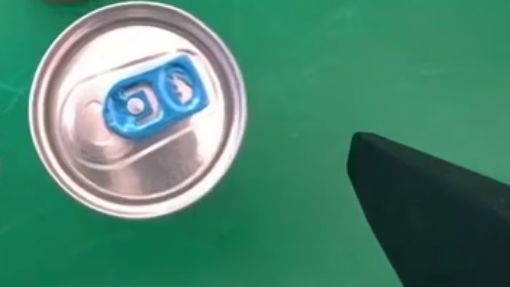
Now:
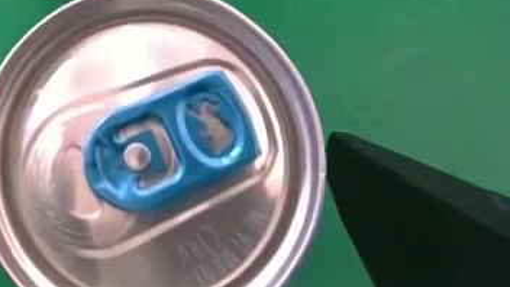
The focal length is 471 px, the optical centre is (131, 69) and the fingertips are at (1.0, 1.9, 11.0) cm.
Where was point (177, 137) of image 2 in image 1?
[159, 94]
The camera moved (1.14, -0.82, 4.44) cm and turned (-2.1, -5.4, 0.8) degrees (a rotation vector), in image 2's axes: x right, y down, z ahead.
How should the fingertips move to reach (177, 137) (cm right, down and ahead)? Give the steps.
Match in image 1: (159, 94)
Lens distortion: small
With the camera's turn undone = (159, 94) rotated by (2.1, 5.4, -0.8) degrees = (204, 76)
Shift in y = 76 − 137 = -61 px
Pixels from centre = 76 − 69 = 7 px
Depth = (focal length × move down − pixels from centre × move ahead) / shift = (471 × (-0.82) − 7 × 4.44) / (-61) = (-386.22 − 31.08) / (-61) = -417.3 / (-61) = 6.8 cm
Right of the camera = (x − centre x) × depth / focal length = (177 − 131) × 6.8 / 471 = 0.7 cm
Down from the camera = (y − centre y) × depth / focal length = (137 − 69) × 6.8 / 471 = 1.0 cm
From the fingertips = (right, down, depth) − fingertips = (0.7, 1.0, 6.8) − (1.0, 1.9, 11.0) = (-0.3, -0.9, -4.2) cm
Between the fingers? no
